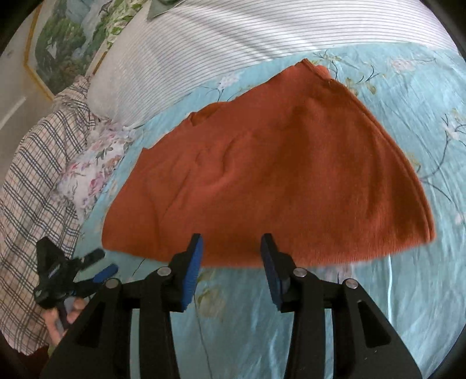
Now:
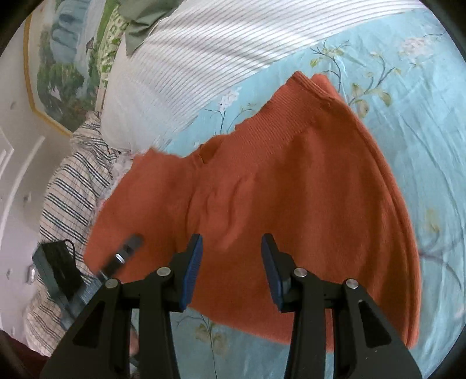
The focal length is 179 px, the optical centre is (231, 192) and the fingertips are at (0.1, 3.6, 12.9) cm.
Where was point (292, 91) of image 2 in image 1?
[297, 72]
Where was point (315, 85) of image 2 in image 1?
[319, 70]
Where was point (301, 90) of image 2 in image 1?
[306, 72]
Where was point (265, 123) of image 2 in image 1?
[267, 94]
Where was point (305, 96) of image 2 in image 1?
[309, 76]
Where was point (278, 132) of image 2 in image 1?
[280, 100]
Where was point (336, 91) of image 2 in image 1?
[333, 79]
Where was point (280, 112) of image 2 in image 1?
[284, 86]
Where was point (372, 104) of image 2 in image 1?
[361, 91]
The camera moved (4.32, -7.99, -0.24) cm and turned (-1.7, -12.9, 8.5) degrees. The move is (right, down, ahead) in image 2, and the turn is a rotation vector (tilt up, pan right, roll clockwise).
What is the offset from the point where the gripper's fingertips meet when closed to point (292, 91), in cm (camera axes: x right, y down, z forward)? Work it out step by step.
Same point in image 1: (297, 72)
Lens distortion: too large to triangulate
Depth by eye ≈ 16.7 cm
Right of the camera ≈ 6.7 cm
Down from the camera ≈ -11.1 cm
From the fingertips = (right, down, depth) - fingertips = (6.7, -11.1, 16.7) - (0.1, 3.6, 12.9) = (6.6, -14.7, 3.8) cm
Would the fingertips close on that exact spot? no
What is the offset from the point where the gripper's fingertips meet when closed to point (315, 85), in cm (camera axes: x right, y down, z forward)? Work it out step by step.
Same point in image 1: (319, 70)
Lens distortion: too large to triangulate
Depth by eye ≈ 15.2 cm
Right of the camera ≈ 9.0 cm
Down from the camera ≈ -11.5 cm
From the fingertips = (right, down, depth) - fingertips = (9.0, -11.5, 15.2) - (0.1, 3.6, 12.9) = (8.9, -15.1, 2.3) cm
Would the fingertips close on that exact spot? no
